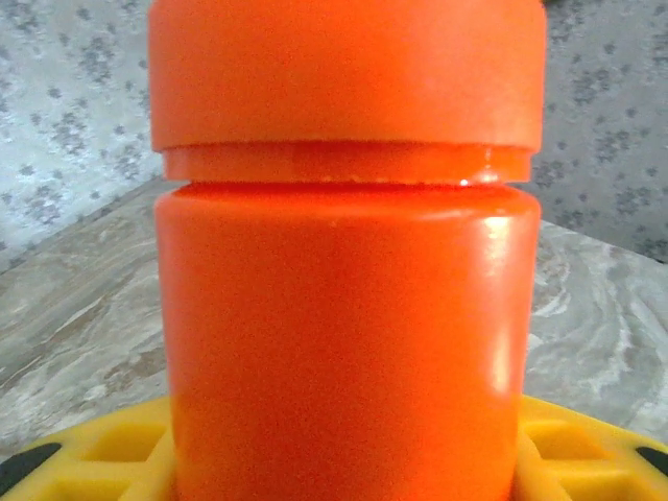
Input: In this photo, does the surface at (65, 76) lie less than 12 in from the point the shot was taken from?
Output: nope
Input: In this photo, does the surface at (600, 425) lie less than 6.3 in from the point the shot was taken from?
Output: yep
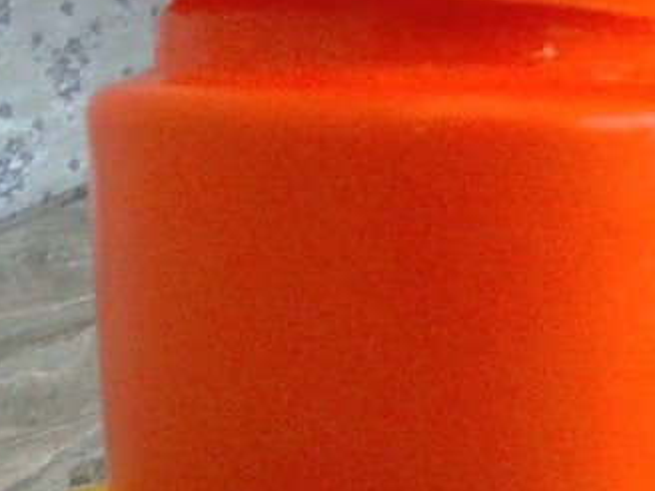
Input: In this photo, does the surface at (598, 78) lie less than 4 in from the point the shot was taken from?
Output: yep
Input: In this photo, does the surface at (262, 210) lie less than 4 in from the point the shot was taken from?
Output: yep
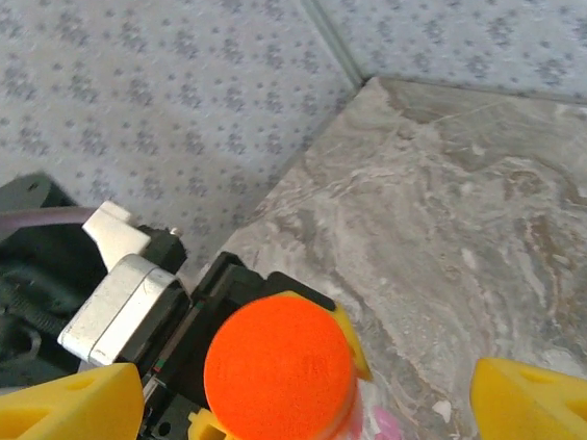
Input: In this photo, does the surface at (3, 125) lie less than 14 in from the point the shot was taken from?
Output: nope
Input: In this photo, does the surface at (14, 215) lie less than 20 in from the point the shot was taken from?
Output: yep
